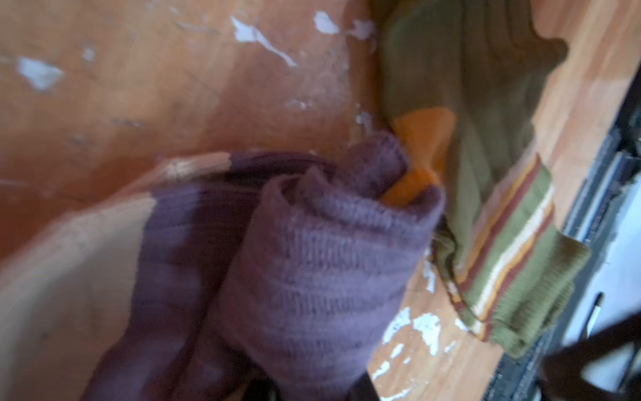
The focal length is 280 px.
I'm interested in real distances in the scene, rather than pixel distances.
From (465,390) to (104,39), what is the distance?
28.1 cm

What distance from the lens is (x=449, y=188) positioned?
0.118 m

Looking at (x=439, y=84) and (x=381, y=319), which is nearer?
(x=381, y=319)

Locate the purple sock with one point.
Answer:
(311, 265)

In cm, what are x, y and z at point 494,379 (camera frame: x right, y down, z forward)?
(14.8, 14.3, 25.1)

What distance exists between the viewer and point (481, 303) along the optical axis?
0.580 feet

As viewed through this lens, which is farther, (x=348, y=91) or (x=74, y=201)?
(x=348, y=91)

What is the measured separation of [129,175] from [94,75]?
0.024 m

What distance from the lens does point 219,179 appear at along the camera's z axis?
8.2 cm

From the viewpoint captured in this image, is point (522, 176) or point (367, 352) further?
point (522, 176)

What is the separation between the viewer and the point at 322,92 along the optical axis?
98mm

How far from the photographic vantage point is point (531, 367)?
0.921ft

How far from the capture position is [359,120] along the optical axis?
0.356 ft

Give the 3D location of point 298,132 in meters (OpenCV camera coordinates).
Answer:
(-0.008, -0.022, 0.097)

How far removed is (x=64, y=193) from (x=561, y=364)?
190mm

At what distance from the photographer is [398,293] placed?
2.85 inches

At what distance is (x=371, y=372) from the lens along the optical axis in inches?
6.02

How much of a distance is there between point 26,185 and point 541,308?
10.39 inches
